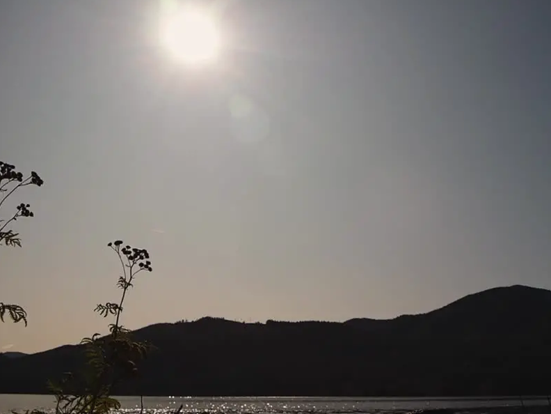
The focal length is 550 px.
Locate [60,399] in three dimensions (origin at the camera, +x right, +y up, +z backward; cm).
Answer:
(-187, -168, -501)

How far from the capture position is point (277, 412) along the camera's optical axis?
7191 cm

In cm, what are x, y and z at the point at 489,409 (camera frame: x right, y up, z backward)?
(2598, -2450, -6620)

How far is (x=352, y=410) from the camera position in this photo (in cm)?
7271

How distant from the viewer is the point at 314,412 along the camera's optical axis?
6660cm

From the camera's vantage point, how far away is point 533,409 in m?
61.3

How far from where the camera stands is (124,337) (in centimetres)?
551

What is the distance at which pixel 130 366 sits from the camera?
16.9 feet

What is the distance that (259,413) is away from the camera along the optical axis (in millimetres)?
68702

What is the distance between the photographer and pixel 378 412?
62.3 metres

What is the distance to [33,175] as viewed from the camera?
551 cm

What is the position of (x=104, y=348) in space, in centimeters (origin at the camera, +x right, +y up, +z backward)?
(-162, -134, -541)
